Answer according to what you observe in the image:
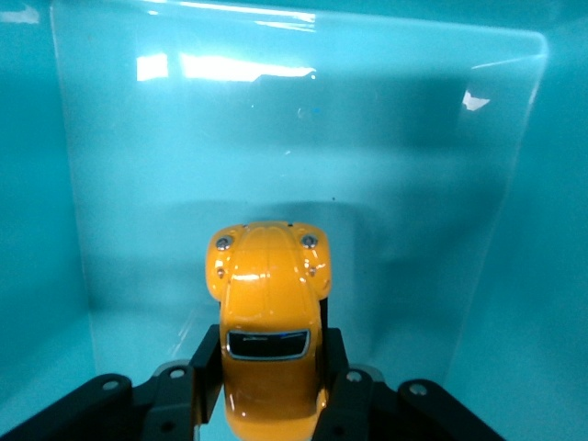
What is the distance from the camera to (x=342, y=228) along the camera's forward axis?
0.615ft

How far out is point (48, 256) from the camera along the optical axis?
0.577 feet

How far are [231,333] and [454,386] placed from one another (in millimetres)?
158

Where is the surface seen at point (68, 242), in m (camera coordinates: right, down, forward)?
(-0.122, 0.009, 0.189)

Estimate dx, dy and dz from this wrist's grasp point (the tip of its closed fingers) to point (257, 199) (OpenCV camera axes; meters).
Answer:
(-0.010, -0.075, 0.020)

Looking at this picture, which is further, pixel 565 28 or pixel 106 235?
pixel 106 235

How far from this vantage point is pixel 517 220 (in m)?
0.170

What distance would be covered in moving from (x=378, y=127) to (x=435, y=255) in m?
0.075

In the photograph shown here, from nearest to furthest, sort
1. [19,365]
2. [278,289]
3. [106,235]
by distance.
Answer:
[278,289] → [19,365] → [106,235]

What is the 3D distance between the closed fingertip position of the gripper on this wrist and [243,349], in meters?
0.045

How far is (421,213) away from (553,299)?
6.7cm

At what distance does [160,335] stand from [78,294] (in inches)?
2.06

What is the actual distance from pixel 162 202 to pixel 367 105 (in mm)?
115

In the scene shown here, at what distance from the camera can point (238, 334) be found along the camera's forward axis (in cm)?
12.6

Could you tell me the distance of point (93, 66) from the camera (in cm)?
16.6

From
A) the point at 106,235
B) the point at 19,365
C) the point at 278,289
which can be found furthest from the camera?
the point at 106,235

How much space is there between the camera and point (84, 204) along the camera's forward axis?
0.190 metres

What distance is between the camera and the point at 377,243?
0.190m

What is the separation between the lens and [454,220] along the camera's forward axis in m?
0.183

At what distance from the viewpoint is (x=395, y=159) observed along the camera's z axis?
0.571 feet

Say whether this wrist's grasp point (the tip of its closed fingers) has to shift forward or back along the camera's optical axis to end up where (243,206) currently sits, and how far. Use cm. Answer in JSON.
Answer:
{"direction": "forward", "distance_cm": 2.2}

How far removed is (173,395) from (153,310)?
0.117 meters

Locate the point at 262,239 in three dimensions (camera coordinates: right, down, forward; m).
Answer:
(-0.013, 0.006, 0.135)

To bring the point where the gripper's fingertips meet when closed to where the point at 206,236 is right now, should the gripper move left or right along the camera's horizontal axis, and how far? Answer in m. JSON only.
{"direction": "left", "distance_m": 0.039}

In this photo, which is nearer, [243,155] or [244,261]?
[244,261]

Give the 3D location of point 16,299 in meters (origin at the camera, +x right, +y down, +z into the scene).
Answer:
(-0.127, 0.034, 0.160)

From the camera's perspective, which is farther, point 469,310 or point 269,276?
point 469,310
